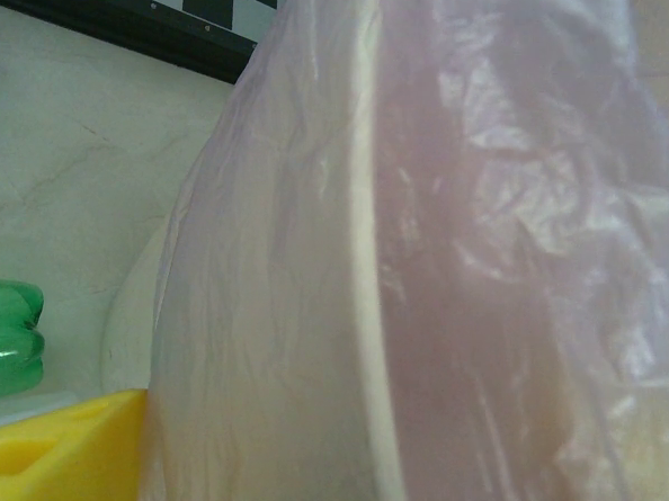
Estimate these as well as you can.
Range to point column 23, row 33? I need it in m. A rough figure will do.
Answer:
I'd estimate 0.30 metres.
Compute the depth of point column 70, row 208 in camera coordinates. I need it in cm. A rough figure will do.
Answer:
It's roughly 29 centimetres from the lens.
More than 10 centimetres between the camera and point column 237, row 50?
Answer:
Yes
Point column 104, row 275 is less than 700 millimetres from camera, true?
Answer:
Yes
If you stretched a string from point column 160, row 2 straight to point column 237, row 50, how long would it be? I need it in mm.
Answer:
Roughly 62 millimetres.
